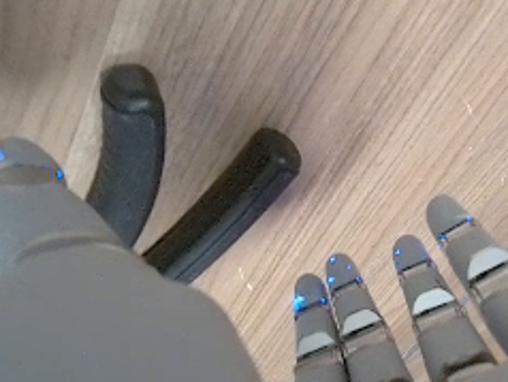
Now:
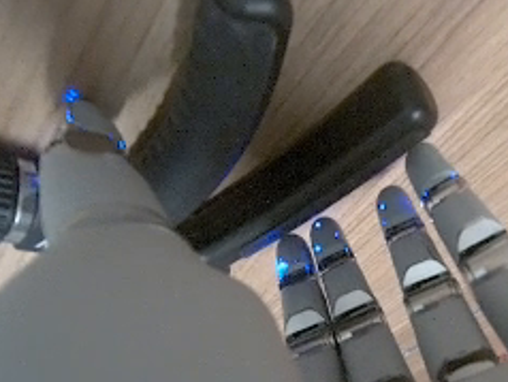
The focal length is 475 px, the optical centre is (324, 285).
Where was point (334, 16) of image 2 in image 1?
[208, 102]
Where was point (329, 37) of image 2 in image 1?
[210, 117]
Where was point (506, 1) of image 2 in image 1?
[335, 76]
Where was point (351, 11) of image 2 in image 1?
[220, 98]
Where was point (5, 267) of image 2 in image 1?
out of view
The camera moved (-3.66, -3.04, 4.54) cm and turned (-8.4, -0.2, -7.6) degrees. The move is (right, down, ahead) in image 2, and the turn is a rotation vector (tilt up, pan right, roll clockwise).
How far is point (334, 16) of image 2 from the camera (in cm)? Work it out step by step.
In image 1: (208, 102)
Lens distortion: small, but non-square pixels can throw off triangulation
Depth by eye: about 13.0 cm
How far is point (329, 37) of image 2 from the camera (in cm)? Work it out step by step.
In image 1: (210, 117)
Lens distortion: small, but non-square pixels can throw off triangulation
Depth by eye: about 13.6 cm
